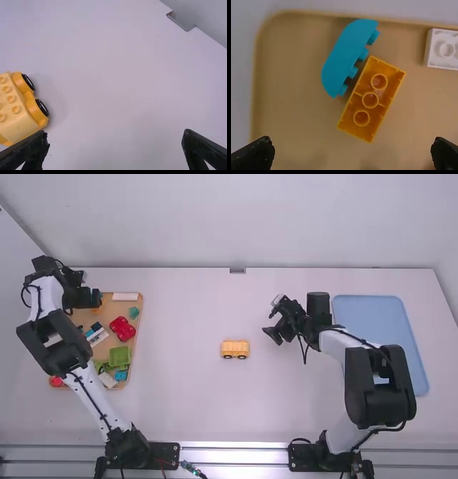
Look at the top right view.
**As the gripper's camera sees it, which way, up or down, to aim at the curved turquoise plastic block located at (345, 58)?**
up

**Needed: the hand-frame displacement taking the fingertips to the upturned orange-yellow rectangular brick located at (370, 100).**
right by 1.6 centimeters / up by 0.1 centimeters / forward by 4.8 centimeters

**Is the shallow tan tray located at (296, 92) less than 15 centimeters from where the fingers end? Return a boolean.**
true

**Is the curved turquoise plastic block located at (345, 58) beyond where the jaws end up after a 2 centimeters advance along their pointing direction? Return a boolean.**
true

